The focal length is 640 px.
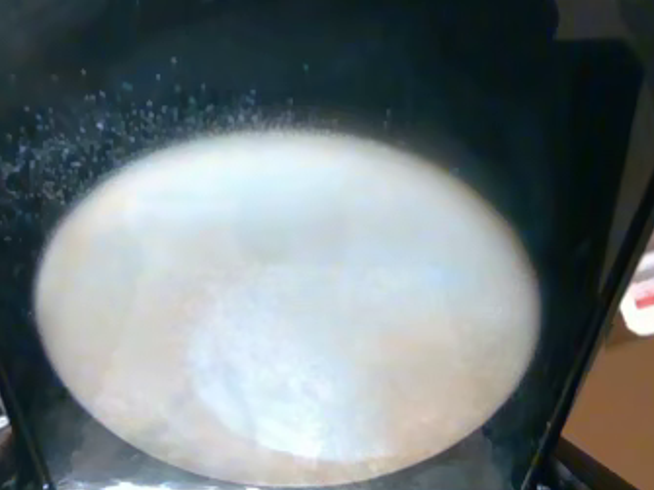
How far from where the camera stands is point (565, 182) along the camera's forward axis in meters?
0.064

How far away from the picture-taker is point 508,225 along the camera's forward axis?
6.7 cm

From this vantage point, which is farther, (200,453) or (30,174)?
(200,453)

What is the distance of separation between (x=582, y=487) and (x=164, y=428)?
5.3 centimetres

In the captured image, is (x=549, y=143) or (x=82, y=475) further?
(x=82, y=475)

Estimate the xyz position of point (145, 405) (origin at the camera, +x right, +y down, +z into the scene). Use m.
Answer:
(-0.023, 0.020, 0.079)

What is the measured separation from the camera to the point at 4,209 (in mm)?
63

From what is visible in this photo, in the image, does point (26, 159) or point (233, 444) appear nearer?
point (26, 159)

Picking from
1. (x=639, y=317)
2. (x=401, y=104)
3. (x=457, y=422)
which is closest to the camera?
(x=401, y=104)

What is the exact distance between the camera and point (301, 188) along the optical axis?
0.208 ft

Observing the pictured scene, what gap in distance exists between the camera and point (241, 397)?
78 millimetres

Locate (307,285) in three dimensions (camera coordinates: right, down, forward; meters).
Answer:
(-0.002, 0.004, 0.069)

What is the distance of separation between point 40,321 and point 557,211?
0.190ft

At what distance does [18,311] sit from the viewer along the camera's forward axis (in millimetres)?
70

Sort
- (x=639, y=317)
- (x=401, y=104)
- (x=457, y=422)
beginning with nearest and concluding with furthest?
1. (x=401, y=104)
2. (x=457, y=422)
3. (x=639, y=317)

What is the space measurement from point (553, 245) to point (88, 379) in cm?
5.6

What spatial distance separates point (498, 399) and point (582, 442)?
920mm

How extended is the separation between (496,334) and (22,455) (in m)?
0.064

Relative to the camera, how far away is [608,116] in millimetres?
60

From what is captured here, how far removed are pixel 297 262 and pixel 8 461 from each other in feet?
0.157

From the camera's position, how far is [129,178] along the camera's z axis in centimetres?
6.2

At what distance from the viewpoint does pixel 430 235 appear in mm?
67

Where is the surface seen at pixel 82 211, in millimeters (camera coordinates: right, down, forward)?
(-25, -3, 64)
